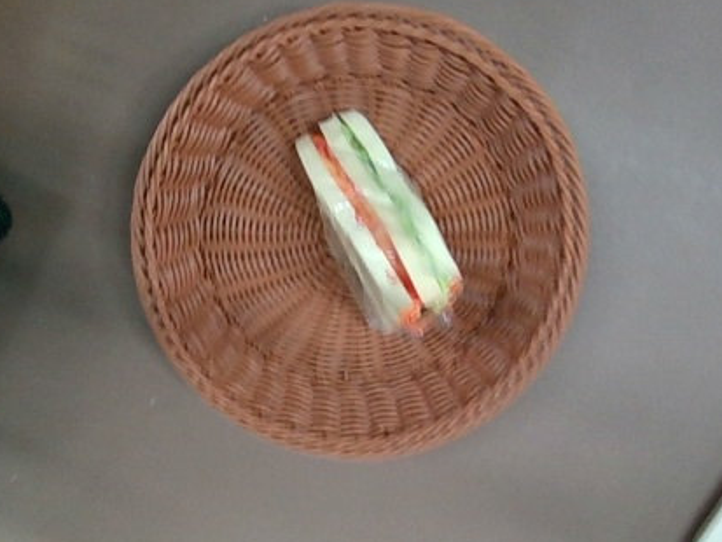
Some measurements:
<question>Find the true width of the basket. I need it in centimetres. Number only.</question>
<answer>29.1</answer>
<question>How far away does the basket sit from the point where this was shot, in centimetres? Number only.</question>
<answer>49.1</answer>
